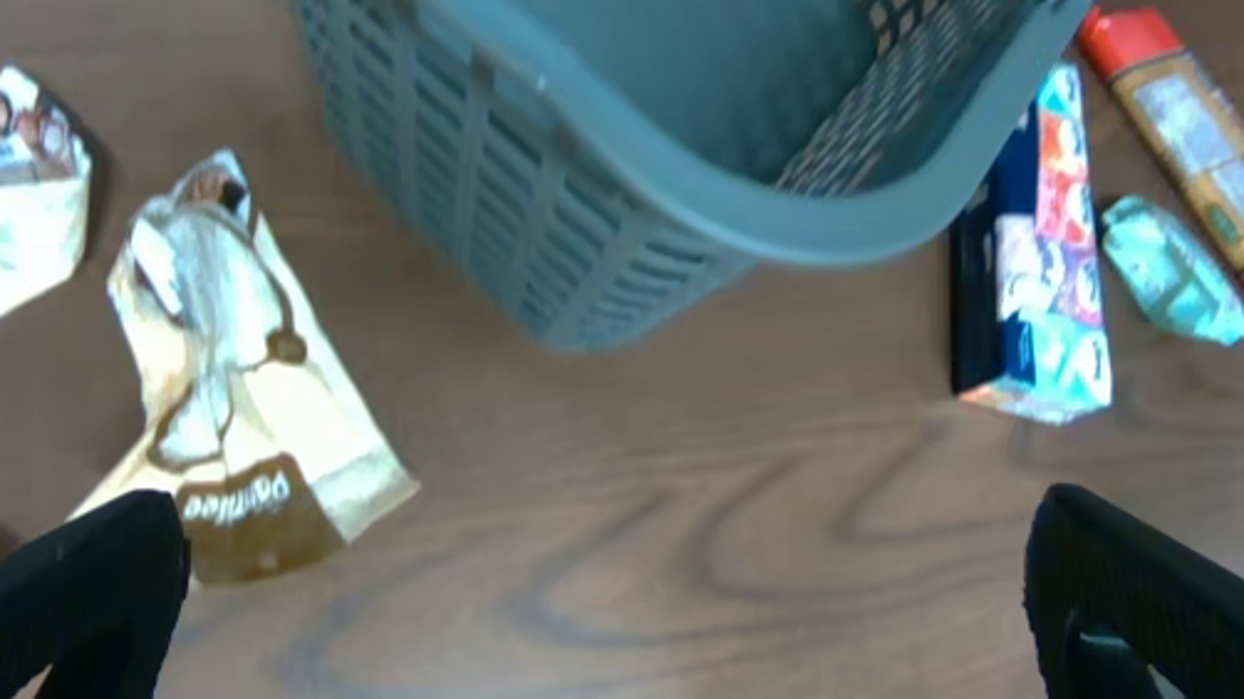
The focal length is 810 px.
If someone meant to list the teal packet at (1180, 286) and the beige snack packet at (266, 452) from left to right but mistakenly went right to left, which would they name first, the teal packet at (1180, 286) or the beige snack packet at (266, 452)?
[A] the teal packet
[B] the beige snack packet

A

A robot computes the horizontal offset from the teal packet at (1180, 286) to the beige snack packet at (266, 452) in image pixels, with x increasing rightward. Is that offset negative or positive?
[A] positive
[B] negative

B

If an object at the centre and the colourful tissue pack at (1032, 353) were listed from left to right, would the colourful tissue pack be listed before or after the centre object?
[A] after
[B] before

A

